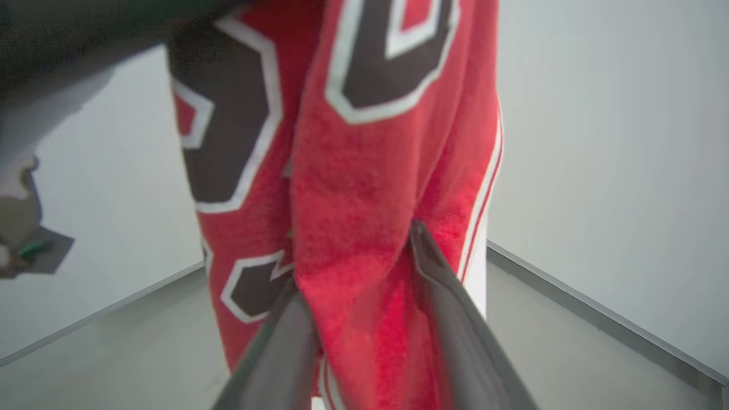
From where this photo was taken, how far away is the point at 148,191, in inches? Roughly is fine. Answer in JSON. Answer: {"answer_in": 18}
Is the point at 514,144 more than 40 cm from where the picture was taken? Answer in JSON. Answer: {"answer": true}
